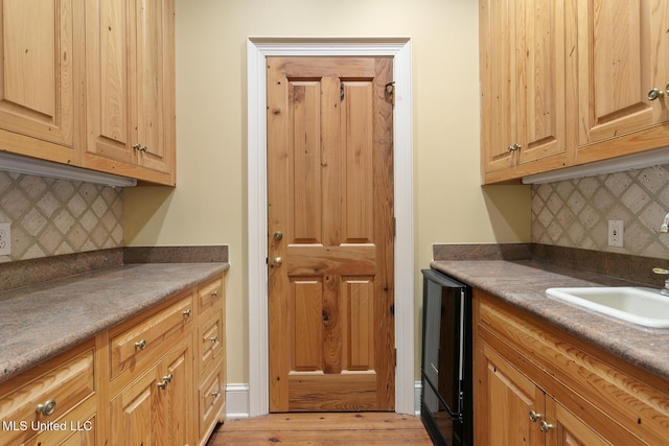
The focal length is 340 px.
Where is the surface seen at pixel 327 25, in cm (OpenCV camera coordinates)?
(-4, -117, 202)

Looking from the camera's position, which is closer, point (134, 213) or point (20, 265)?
point (20, 265)

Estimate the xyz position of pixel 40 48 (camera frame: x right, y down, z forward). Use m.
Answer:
(-0.88, -0.52, 1.02)

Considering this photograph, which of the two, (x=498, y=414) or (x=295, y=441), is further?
(x=295, y=441)

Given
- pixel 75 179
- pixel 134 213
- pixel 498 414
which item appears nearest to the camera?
pixel 498 414

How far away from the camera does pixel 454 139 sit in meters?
2.06

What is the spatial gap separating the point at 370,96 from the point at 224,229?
1.17 metres

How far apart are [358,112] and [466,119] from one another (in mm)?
658

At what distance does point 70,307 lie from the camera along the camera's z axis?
3.25ft

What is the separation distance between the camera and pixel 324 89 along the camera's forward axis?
2008 millimetres

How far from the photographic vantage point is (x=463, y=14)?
6.70ft

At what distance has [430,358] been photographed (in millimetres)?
1835

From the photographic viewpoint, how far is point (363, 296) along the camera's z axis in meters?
2.03

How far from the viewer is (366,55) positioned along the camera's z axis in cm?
201

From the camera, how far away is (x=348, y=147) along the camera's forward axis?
6.63 ft

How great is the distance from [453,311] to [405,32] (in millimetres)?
1611

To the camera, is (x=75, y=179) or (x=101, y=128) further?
(x=75, y=179)

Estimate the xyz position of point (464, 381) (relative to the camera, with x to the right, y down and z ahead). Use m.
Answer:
(0.58, 0.71, 1.52)

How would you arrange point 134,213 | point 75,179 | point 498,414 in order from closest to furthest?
point 498,414
point 75,179
point 134,213

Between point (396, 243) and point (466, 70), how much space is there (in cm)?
112

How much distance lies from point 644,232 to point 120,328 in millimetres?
1886

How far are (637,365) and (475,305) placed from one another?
0.83m

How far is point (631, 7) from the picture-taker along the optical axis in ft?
3.27
